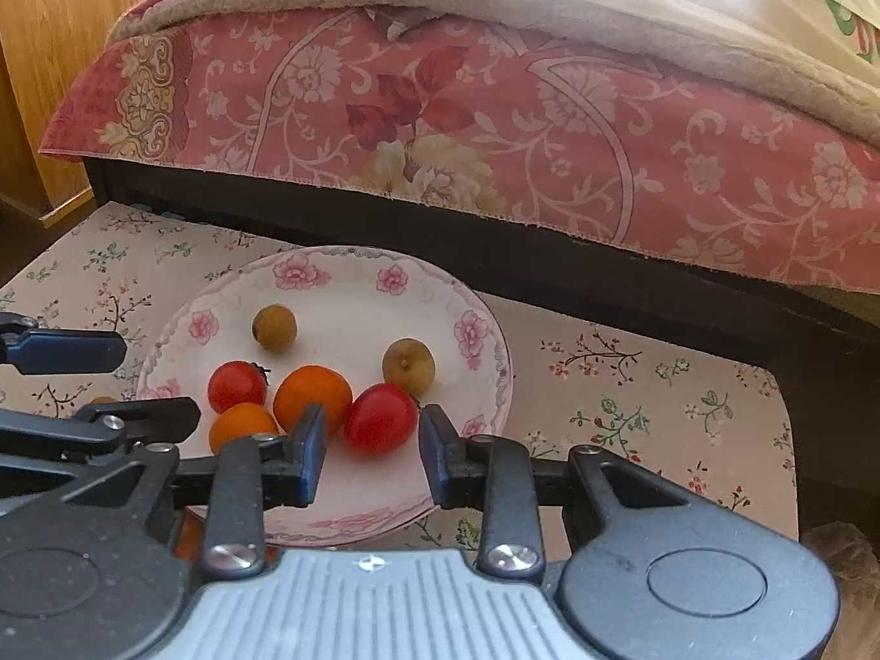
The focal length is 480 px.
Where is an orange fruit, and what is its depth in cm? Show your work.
Location: (310, 384)
Opposite edges: (274, 396), (351, 402)
Size in pixels = √((351 − 274)² + (402 − 396)²) = 77 px
Actual size ≈ 3.5 cm
Depth = focal length × actual size / size in pixels = 480 × 3.5 / 77 = 21.8 cm
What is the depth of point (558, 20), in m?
0.207
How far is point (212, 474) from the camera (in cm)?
8.9
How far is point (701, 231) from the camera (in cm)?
20.9
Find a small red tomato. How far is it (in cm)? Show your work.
Location: (382, 415)
Opposite edges: (352, 448), (406, 394)
Size in pixels = √((406 − 352)² + (448 − 394)²) = 76 px
Actual size ≈ 3.4 cm
Depth = focal length × actual size / size in pixels = 480 × 3.4 / 76 = 21.5 cm
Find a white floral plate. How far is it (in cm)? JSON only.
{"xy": [353, 300], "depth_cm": 28.5}
